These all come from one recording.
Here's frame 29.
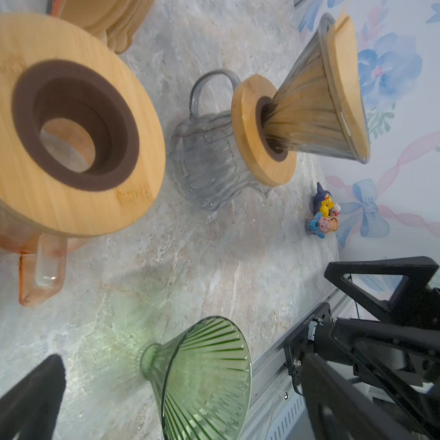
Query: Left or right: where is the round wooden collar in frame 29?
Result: left
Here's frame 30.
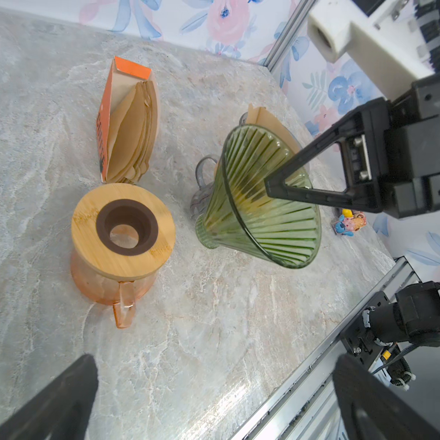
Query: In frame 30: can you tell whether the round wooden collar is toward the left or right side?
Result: left
